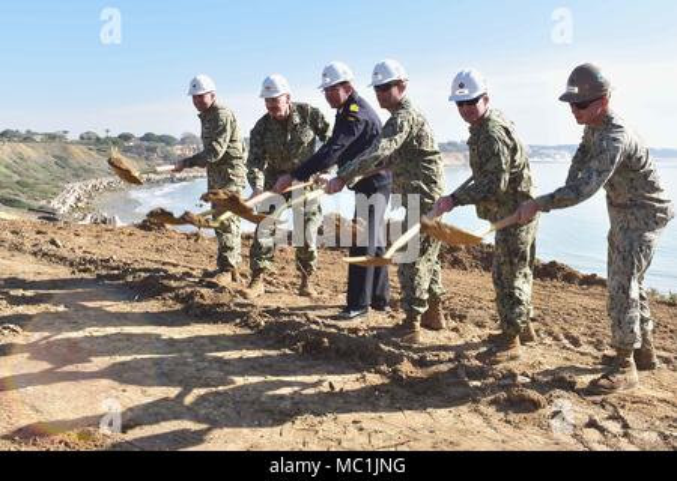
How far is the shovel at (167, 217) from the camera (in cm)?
568.8
